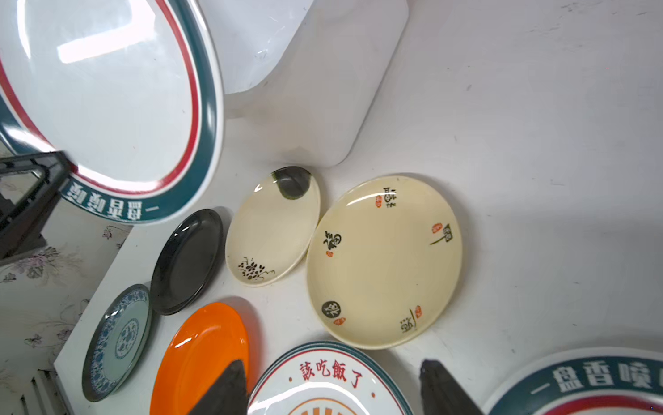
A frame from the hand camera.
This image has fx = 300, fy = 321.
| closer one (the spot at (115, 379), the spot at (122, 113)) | The spot at (122, 113) |
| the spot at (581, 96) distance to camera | 25.4cm |
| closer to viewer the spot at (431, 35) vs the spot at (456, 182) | The spot at (456, 182) |
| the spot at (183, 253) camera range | 46.5cm |
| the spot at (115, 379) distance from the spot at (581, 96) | 62.6cm |
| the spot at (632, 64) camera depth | 24.3cm |
